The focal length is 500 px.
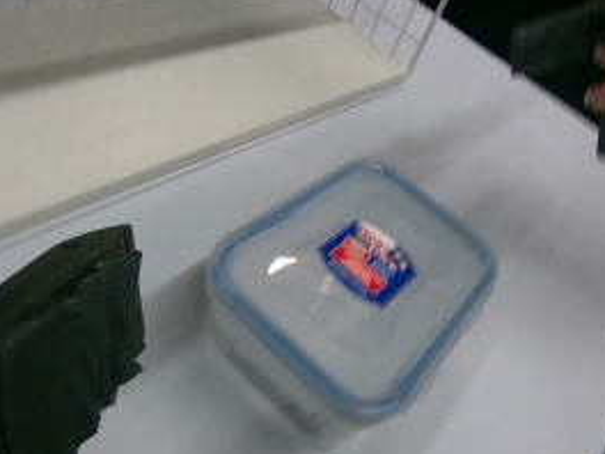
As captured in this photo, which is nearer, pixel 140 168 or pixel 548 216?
pixel 140 168

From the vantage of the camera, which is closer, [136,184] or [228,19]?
[136,184]

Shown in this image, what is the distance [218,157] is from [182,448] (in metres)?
0.164

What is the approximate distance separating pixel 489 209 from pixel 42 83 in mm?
290

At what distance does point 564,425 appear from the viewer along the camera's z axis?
0.247 m

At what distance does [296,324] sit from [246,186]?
0.128 metres

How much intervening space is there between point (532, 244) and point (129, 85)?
0.920 feet

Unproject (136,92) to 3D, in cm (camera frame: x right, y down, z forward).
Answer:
(-9.6, -7.8, 29.5)

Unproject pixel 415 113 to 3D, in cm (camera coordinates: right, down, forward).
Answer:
(9.3, -9.3, 40.2)

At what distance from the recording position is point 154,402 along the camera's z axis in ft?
0.655

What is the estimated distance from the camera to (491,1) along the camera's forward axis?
0.670m

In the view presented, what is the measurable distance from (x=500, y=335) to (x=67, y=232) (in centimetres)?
23.2

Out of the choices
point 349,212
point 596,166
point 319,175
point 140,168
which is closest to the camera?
point 349,212

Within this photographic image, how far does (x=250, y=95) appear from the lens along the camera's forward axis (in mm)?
328

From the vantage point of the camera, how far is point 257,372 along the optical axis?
202 mm

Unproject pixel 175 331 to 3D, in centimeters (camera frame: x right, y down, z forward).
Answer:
(-5.5, 4.6, 22.2)

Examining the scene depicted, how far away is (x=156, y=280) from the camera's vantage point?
0.772 ft

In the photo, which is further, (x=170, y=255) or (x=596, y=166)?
(x=596, y=166)

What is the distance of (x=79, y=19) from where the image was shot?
0.325 metres

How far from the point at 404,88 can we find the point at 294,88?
0.398ft

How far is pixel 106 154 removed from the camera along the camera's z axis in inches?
10.20

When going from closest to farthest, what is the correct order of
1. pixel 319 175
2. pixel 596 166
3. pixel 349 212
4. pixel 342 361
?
1. pixel 342 361
2. pixel 349 212
3. pixel 319 175
4. pixel 596 166

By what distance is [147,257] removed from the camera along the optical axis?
242 millimetres
